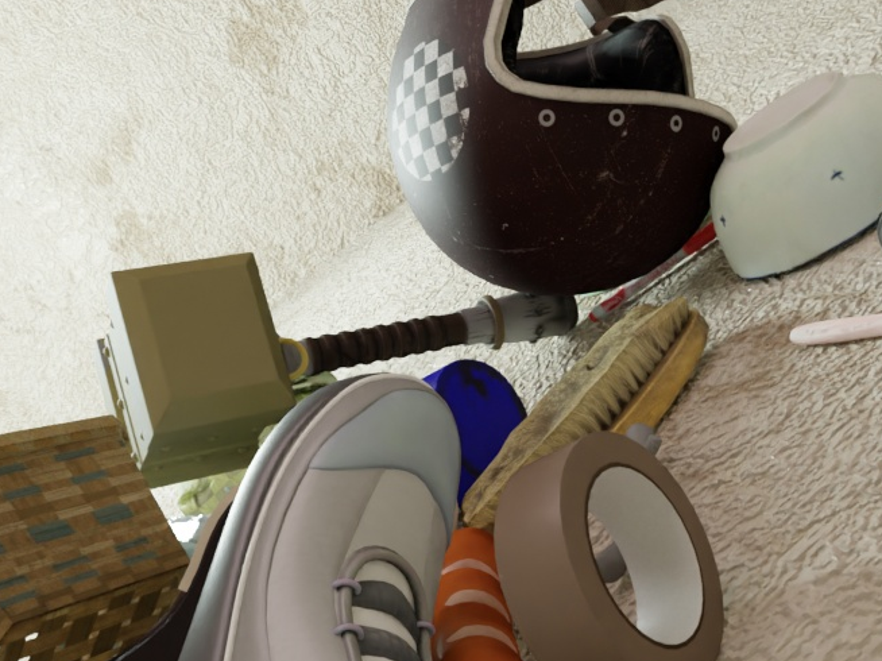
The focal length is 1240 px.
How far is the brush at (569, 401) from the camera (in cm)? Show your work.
Edges: (474, 528), (695, 309)
Physical size across the line of sight ≈ 16.7 cm
Size in the image = √((695 − 474)² + (528 − 309)²) = 311 px
Distance = focal length × physical size / size in the image = 1240 × 16.7 / 311 = 66.6 cm
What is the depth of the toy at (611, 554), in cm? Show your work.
Edges: (647, 425), (607, 583)
Physical size across the line of sight ≈ 7.5 cm
Size in the image = √((647 − 607)² + (583 − 425)²) = 163 px
Distance = focal length × physical size / size in the image = 1240 × 7.5 / 163 = 57.1 cm
